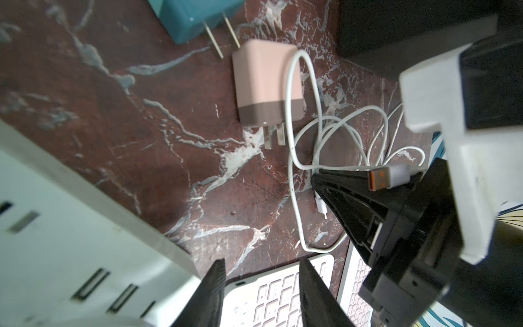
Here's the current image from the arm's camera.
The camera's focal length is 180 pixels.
The sideways and vertical offset from the gripper's axis to the pink charger near x=265, y=81 is 0 in to the right and 3 in up.
Measured in the wrist cam image, the teal charger near x=198, y=17's vertical distance from the end effector's aim line is 4 in up.
Straight-line range from the fingertips to the orange-tongued USB plug near x=388, y=176: 4 in.
The off-center distance of the teal charger near x=198, y=17 from the gripper centerline is 1 in to the left.
